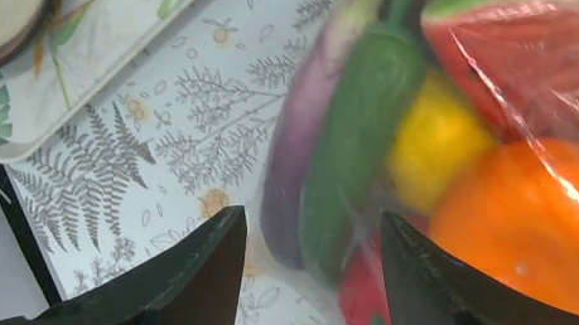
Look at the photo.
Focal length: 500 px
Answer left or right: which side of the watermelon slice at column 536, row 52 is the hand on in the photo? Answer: left
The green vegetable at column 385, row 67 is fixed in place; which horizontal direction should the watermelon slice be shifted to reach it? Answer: left
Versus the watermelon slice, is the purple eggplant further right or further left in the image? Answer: left
